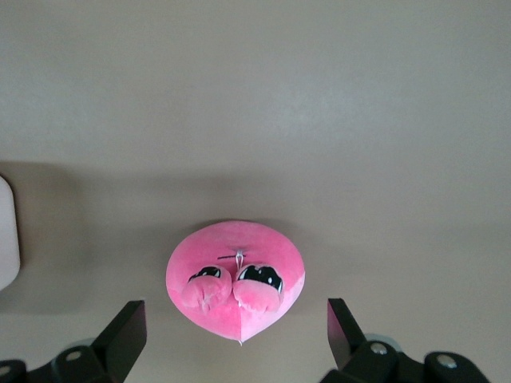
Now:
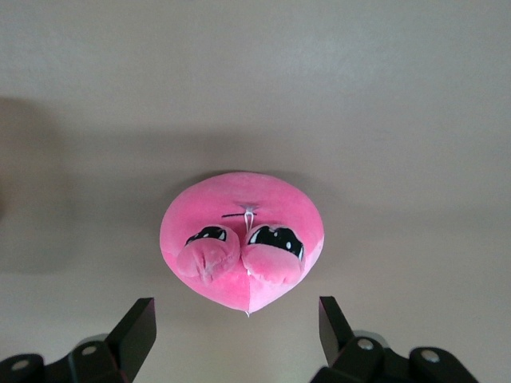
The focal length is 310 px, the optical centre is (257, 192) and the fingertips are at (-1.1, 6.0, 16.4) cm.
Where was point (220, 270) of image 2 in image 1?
[216, 301]
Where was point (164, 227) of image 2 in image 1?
[170, 268]
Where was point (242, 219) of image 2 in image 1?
[234, 260]
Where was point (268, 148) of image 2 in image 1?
[257, 199]
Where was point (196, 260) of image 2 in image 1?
[197, 293]
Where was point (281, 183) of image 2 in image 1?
[267, 229]
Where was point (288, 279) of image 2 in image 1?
[269, 307]
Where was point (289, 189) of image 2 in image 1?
[273, 234]
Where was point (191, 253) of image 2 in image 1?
[192, 287]
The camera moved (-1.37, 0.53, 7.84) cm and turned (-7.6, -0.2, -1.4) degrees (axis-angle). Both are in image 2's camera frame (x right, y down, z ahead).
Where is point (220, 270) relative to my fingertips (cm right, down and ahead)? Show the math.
Match in image 1: (216, 301)
Lens distortion: small
With the camera's turn undone = (216, 301) rotated by (7.6, 0.2, 1.4) degrees = (217, 256)
Shift in y = 256 - 270 = -14 px
Pixels from centre = 256 - 192 = 64 px
Depth = (focal length * move down - pixels from centre * move ahead) / shift = (310 * 0.53 - 64 * 7.84) / (-14) = (164.3 - 501.76) / (-14) = -337.46 / (-14) = 24.1 cm
Right of the camera = (x - centre x) * depth / focal length = (220 - 257) * 24.1 / 310 = -2.9 cm
Down from the camera = (y - centre y) * depth / focal length = (270 - 192) * 24.1 / 310 = 6.1 cm
From the fingertips = (right, down, depth) - fingertips = (-2.9, 6.1, 24.1) - (-1.1, 6.0, 16.4) = (-1.8, 0.1, 7.7) cm
Between the fingers? no
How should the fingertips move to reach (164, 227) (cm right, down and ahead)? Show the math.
Match in image 1: (170, 268)
Lens distortion: small
With the camera's turn undone = (170, 268) rotated by (7.6, 0.2, 1.4) degrees = (172, 223)
Shift in x = 172 - 164 = 8 px, too small to triangulate
Depth ≈ 33.6 cm
Right of the camera = (x - centre x) * depth / focal length = (164 - 257) * 33.6 / 310 = -10.1 cm
Down from the camera = (y - centre y) * depth / focal length = (227 - 192) * 33.6 / 310 = 3.8 cm
From the fingertips = (right, down, depth) - fingertips = (-10.1, 3.8, 33.6) - (-1.1, 6.0, 16.4) = (-9.0, -2.2, 17.2) cm
Between the fingers? no
